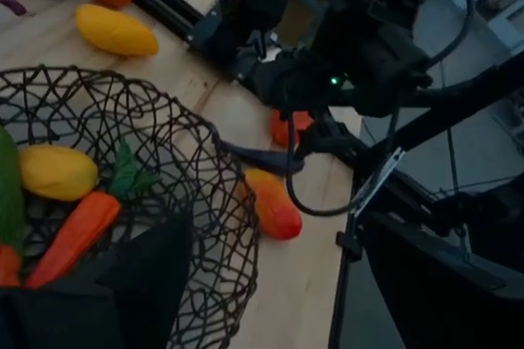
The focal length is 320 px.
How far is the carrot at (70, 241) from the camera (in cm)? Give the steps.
Physical size ≈ 3.2 cm
Endpoints: (58, 232), (85, 252)
Size in pixels = √((85 − 58)² + (252 − 232)²) = 34 px
Distance = focal length × physical size / size in pixels = 320 × 3.2 / 34 = 30.1 cm
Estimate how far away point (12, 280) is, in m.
0.247
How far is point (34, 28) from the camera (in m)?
0.433
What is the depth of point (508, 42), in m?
5.076
